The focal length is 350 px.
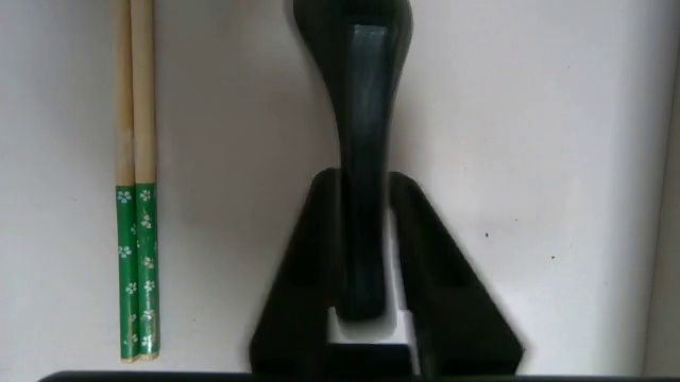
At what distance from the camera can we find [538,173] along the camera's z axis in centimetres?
16.9

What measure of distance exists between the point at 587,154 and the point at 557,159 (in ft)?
0.051

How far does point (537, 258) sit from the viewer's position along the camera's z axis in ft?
0.589

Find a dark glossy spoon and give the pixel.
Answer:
[361,101]

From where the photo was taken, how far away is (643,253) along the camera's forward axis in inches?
7.27

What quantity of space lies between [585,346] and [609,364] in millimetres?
20

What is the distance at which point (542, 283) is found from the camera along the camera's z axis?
0.183 m

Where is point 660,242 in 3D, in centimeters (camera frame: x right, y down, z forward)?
(17.3, 2.8, 18.3)

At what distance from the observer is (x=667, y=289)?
0.179m

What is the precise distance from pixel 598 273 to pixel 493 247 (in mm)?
64

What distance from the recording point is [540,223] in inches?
6.93

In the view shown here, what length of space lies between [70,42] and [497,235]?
20.4 centimetres

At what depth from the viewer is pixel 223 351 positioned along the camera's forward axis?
172 mm

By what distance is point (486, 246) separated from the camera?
175 millimetres

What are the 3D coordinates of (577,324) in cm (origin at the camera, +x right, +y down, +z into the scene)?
(13.3, 7.4, 19.0)
